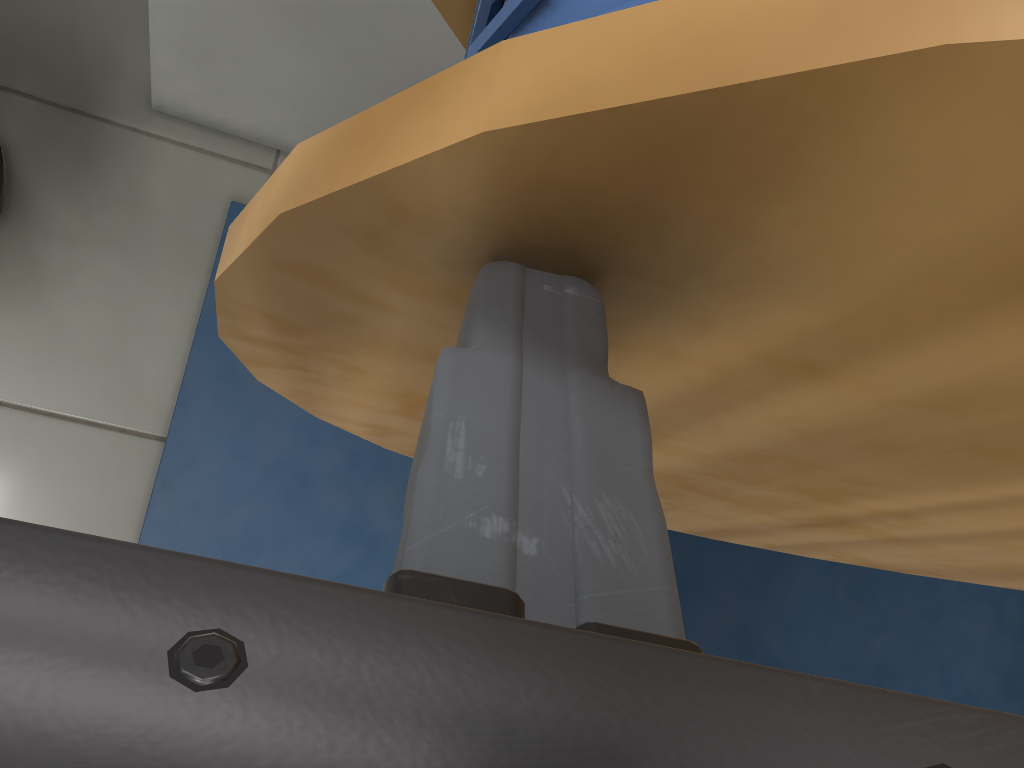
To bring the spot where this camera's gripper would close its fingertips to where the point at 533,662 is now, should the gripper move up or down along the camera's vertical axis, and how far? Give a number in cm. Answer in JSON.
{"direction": "down", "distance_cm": 2.9}

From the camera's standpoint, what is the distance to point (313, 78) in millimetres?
848

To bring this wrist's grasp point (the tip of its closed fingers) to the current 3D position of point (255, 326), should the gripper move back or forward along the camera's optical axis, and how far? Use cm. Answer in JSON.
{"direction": "forward", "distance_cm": 6.5}

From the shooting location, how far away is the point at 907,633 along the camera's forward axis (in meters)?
1.15

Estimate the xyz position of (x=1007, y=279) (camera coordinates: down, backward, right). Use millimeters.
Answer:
(-13, -120, 64)

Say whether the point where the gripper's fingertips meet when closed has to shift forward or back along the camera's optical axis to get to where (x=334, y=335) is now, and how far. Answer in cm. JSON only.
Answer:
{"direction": "forward", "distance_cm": 6.0}

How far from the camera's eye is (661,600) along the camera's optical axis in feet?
0.30

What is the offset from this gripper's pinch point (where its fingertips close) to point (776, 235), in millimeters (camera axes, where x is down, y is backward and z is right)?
(-9, 32, 31)

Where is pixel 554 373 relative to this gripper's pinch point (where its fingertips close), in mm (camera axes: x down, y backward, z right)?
(9, 31, 3)

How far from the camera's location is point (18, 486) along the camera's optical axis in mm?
873

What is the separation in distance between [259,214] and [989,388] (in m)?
0.13

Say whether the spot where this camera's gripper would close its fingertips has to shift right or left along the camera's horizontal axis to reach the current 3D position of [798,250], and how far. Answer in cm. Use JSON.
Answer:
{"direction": "right", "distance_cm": 3.5}

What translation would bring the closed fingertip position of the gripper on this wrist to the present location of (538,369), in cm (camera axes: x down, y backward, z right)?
(0.8, 3.1, 0.1)

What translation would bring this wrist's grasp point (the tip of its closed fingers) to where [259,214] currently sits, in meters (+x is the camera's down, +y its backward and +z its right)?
(-0.019, -0.009, -0.046)

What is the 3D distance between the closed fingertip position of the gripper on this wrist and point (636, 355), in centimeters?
3.9

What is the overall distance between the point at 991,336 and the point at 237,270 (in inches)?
5.12

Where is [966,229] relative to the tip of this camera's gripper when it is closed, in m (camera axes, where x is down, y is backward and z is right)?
(-0.008, 0.043, 0.051)

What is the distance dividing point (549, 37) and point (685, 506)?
0.29 m

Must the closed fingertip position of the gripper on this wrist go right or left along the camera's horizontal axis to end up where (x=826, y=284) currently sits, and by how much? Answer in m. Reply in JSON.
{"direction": "right", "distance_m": 0.042}

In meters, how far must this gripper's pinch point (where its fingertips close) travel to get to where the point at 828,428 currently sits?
0.09
